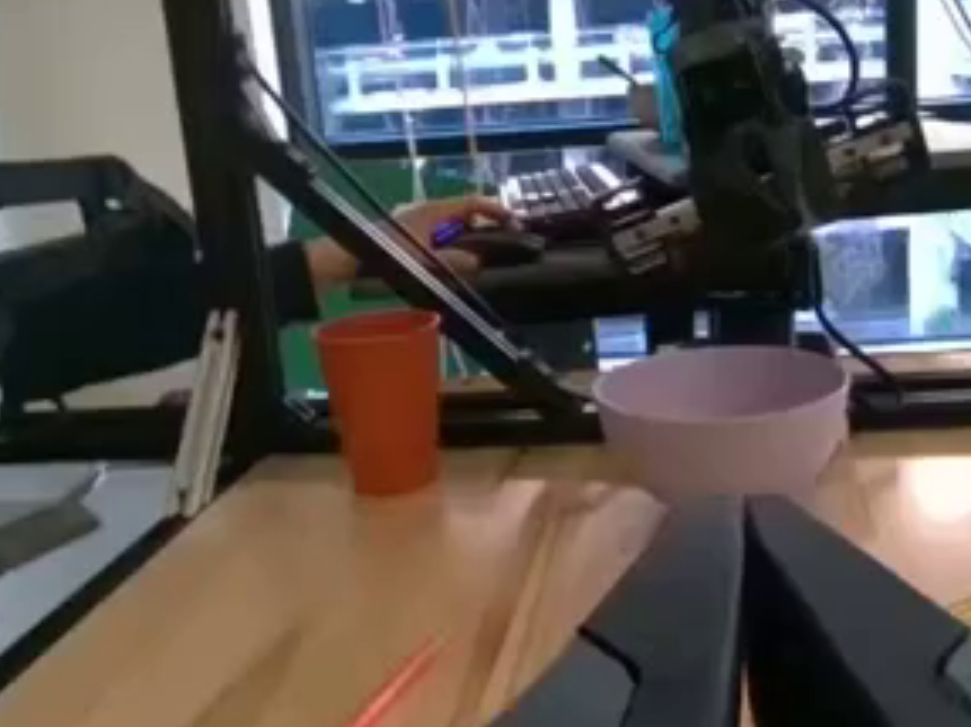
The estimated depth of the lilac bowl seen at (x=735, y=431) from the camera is 0.585 m.
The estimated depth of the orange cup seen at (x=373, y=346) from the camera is 0.652 m.
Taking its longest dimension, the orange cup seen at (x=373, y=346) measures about 0.119 m.
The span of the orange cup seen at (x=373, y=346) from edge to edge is 0.065 m.
